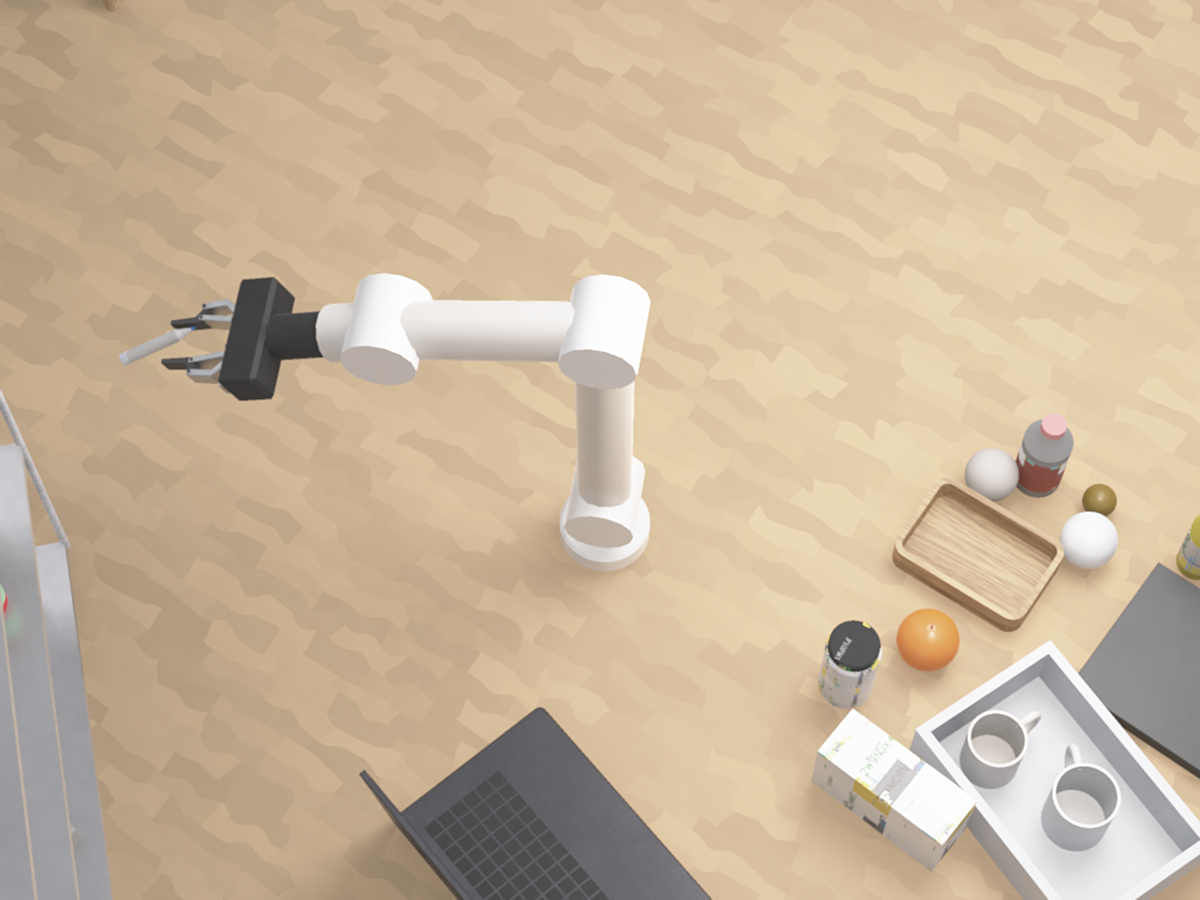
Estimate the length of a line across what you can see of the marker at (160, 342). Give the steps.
True size: about 9.7 cm
Edges: (120, 360), (195, 327)
Size in pixels = sqrt((195 - 120)^2 + (360 - 327)^2) = 82 px
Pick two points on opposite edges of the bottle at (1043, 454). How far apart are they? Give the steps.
True size: about 5.9 cm
Edges: (1020, 446), (1066, 463)
Size in pixels = sqrt((1066 - 1020)^2 + (463 - 446)^2) = 49 px
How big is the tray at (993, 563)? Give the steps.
True size: about 18.6 cm
Edges: (913, 515), (1042, 593)
Size in pixels = sqrt((1042 - 913)^2 + (593 - 515)^2) = 151 px
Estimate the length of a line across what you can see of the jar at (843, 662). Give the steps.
True size: about 6.4 cm
Edges: (823, 657), (876, 671)
Size in pixels = sqrt((876 - 823)^2 + (671 - 657)^2) = 55 px
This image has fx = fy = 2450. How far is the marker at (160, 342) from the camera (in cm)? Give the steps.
Depth = focal length * true size / size in pixels = 2450 * 9.7 / 82 = 289.8 cm
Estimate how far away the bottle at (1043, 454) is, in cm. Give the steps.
Depth = focal length * true size / size in pixels = 2450 * 5.9 / 49 = 295.0 cm
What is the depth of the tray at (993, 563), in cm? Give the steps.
Depth = focal length * true size / size in pixels = 2450 * 18.6 / 151 = 301.8 cm
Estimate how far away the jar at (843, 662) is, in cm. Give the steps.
Depth = focal length * true size / size in pixels = 2450 * 6.4 / 55 = 285.1 cm
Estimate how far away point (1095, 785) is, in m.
2.85
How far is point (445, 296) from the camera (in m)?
3.20
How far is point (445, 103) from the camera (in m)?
3.35
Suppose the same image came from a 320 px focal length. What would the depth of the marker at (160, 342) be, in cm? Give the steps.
Depth = focal length * true size / size in pixels = 320 * 9.7 / 82 = 37.9 cm
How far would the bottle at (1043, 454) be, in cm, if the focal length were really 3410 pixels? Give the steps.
Depth = focal length * true size / size in pixels = 3410 * 5.9 / 49 = 410.6 cm
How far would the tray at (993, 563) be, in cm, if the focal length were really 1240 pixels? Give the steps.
Depth = focal length * true size / size in pixels = 1240 * 18.6 / 151 = 152.7 cm
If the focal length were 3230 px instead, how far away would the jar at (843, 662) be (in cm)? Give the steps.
Depth = focal length * true size / size in pixels = 3230 * 6.4 / 55 = 375.9 cm
